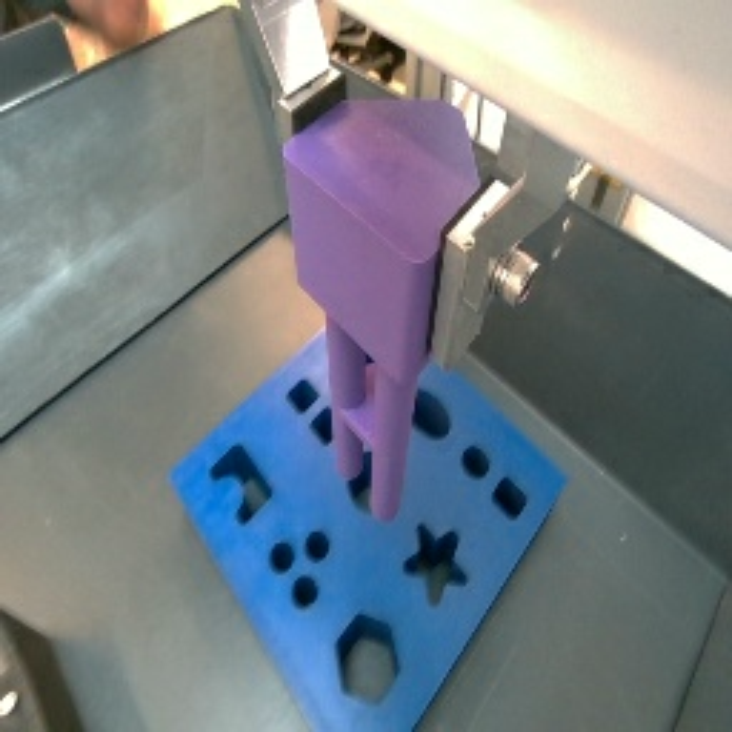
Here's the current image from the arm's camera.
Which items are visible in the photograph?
Visible are a purple pronged object, metal gripper jaws, a blue board with shaped holes, and grey panels.
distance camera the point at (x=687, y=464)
~35.4 cm.
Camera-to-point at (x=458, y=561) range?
~32.5 cm.
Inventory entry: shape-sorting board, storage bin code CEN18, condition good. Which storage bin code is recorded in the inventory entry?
The recorded storage bin code is CEN18.
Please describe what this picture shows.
A gripper holds a purple block with long prongs above a blue board containing cut-outs of various shapes, which rests on a grey surface.
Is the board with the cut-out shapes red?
No, the board is not red.
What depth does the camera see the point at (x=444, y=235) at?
~11.3 cm.
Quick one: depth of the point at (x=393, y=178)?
~12.5 cm.
